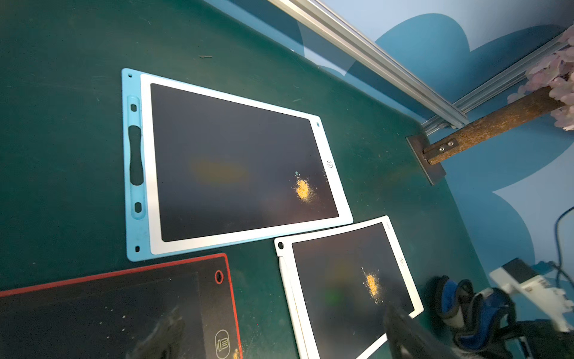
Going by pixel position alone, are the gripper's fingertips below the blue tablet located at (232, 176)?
yes

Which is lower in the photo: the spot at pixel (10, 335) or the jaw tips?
the spot at pixel (10, 335)

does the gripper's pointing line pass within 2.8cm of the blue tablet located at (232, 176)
no

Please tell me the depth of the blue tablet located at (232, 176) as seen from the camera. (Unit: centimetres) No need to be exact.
23cm

